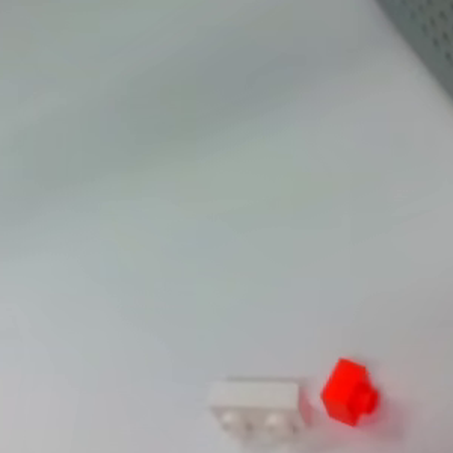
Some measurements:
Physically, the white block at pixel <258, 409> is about 3.3 centimetres in length.
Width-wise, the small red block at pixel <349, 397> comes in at 1.8 centimetres.
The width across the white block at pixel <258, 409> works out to 2.1 centimetres.
